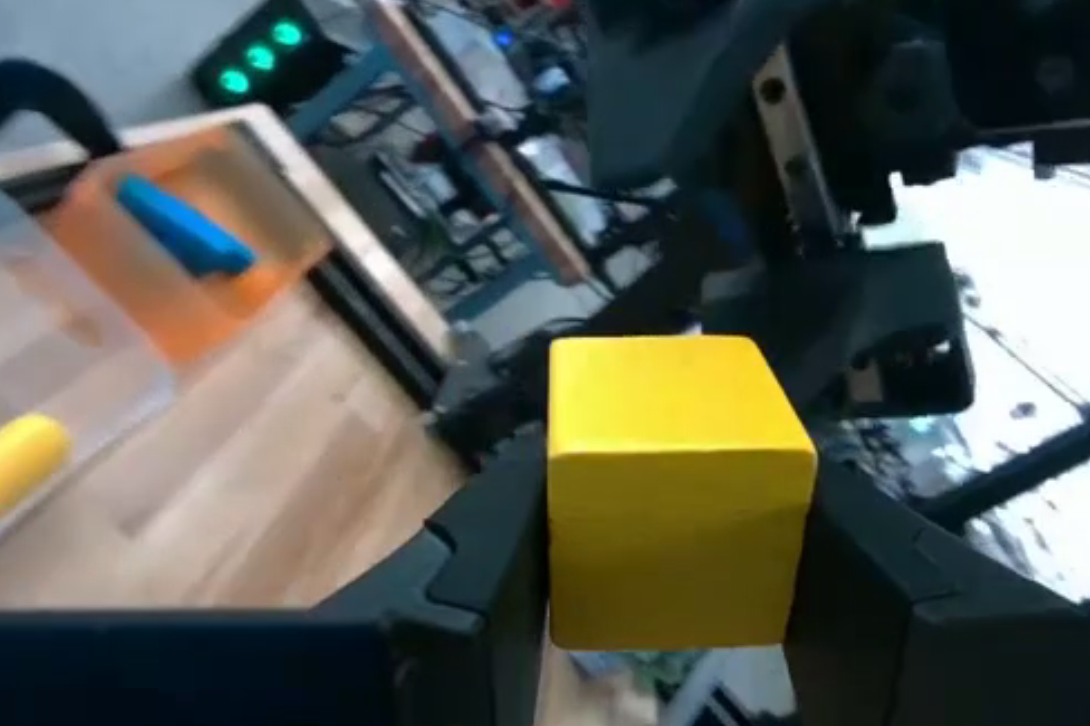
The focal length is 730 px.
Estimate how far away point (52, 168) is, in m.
0.460
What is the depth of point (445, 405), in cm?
73.6
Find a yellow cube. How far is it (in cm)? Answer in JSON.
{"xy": [671, 481], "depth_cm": 8.3}
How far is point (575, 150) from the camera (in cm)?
192.7
